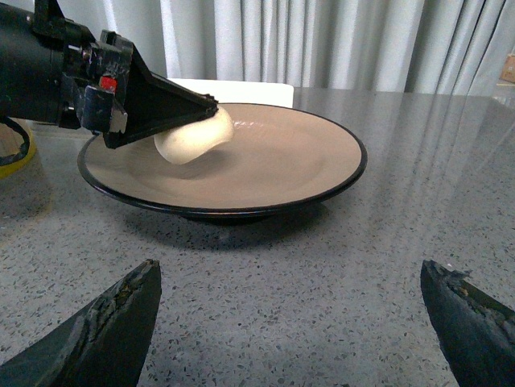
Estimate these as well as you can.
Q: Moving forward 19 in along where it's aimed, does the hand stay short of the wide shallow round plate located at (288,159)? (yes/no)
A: No.
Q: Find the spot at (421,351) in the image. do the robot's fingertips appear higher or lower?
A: Higher.
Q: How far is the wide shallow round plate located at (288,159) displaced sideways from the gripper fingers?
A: Right 0.019 m.
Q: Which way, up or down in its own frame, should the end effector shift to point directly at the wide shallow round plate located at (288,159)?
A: Down.
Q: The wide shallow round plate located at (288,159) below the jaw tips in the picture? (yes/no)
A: No.
